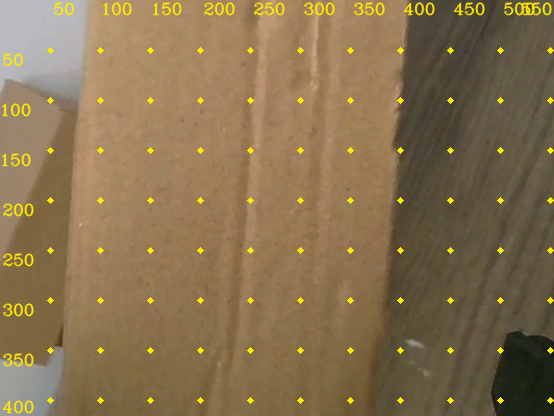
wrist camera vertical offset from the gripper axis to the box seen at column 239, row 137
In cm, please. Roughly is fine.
up 4
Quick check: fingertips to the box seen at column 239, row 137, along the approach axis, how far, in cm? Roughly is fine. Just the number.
1
